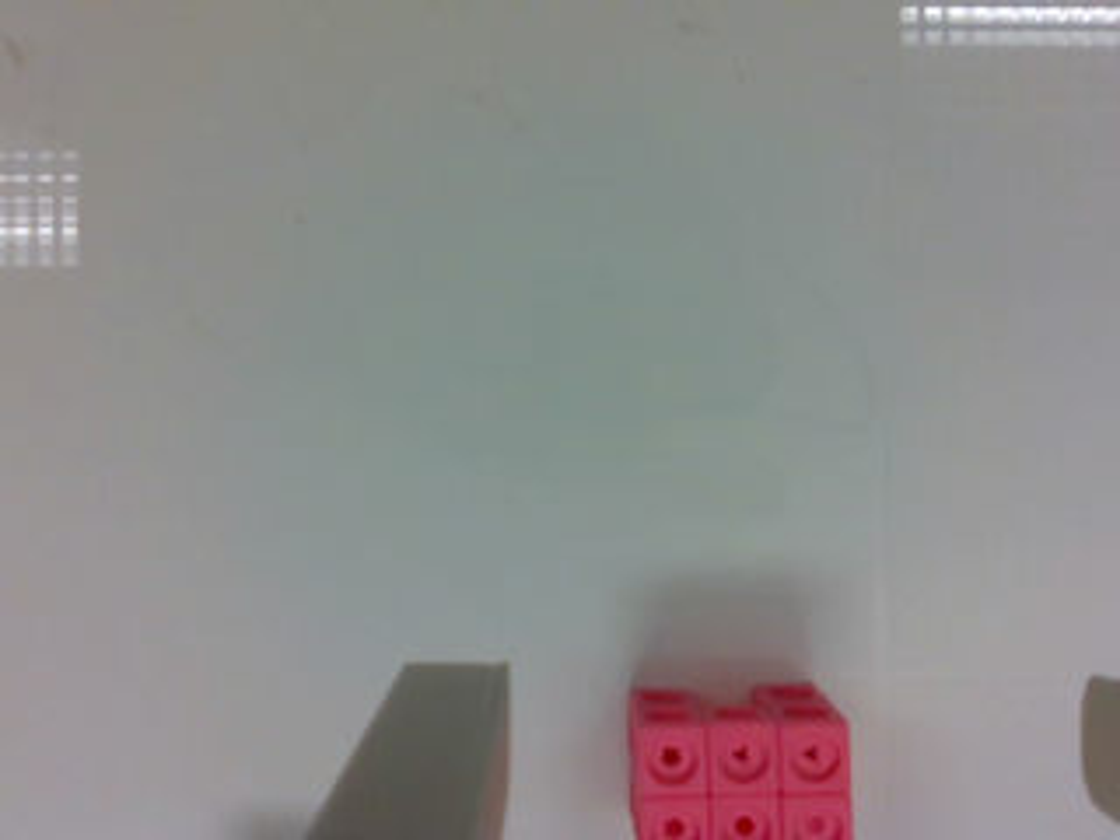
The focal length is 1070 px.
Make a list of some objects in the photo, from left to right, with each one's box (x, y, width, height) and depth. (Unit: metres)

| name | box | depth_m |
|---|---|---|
| pink plastic cube block | [630, 690, 77, 108] | 0.299 |
| pink plastic cube block | [707, 707, 73, 87] | 0.300 |
| pink plastic cube block | [752, 682, 98, 112] | 0.299 |

